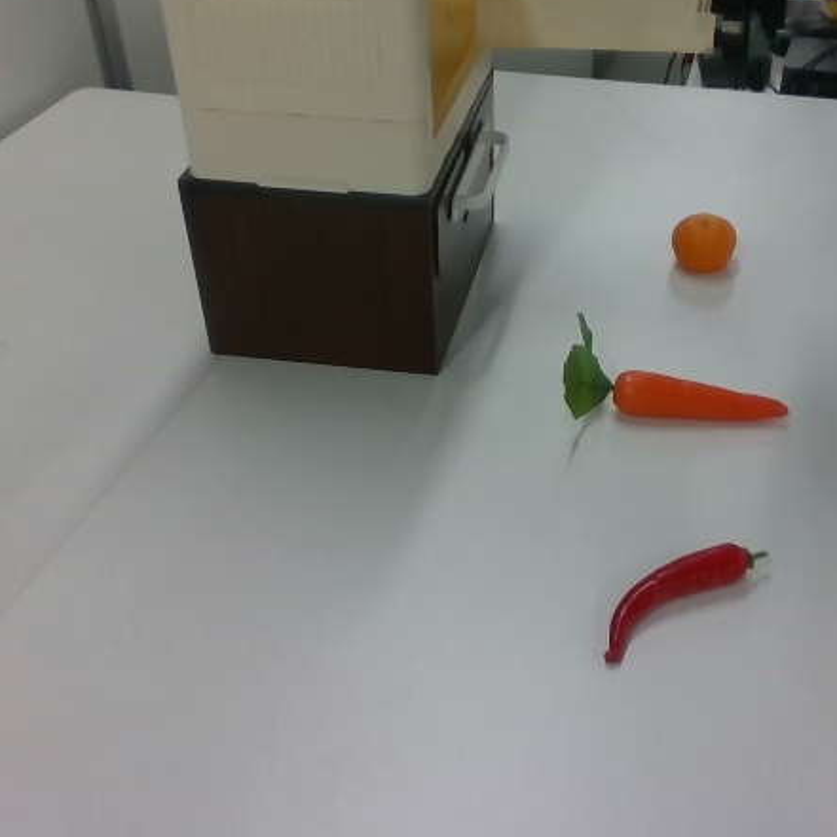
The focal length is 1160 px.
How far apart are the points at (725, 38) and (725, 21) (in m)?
0.015
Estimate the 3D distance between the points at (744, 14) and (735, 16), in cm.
1.7
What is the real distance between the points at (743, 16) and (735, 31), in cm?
1.5
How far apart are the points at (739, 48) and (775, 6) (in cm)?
9.9
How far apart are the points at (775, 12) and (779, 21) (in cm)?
1.0
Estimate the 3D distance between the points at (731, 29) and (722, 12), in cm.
2.8
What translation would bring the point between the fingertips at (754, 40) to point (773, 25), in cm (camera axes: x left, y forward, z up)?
-2.5, 2.8, 2.3
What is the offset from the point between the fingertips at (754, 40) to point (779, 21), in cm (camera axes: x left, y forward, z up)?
-2.9, 2.3, 2.5
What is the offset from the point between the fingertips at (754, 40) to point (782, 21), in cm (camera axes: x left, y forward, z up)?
-3.2, 2.1, 2.4
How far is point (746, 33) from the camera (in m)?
1.020
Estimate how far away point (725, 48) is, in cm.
103.0
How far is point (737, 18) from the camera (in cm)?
100.5
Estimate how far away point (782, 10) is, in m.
1.086
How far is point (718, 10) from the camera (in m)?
0.998
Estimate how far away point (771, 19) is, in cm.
109.7
